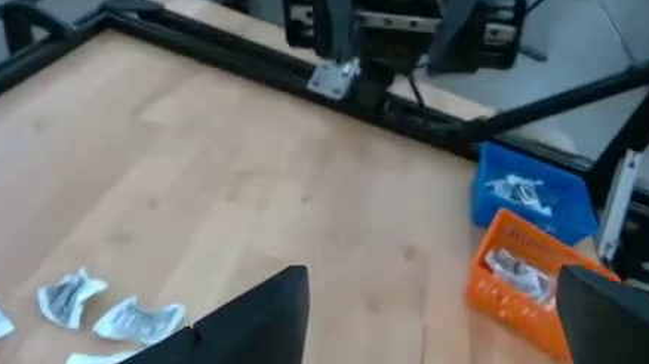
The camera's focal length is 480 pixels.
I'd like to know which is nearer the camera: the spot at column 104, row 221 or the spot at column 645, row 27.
Closer: the spot at column 104, row 221
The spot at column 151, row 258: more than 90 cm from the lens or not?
No
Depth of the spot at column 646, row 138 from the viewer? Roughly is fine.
Approximately 59 cm.
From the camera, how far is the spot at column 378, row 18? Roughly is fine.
Approximately 37 cm.
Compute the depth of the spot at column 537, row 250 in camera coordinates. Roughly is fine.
50 cm.
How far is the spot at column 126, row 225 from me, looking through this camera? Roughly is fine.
The depth is 46 cm.
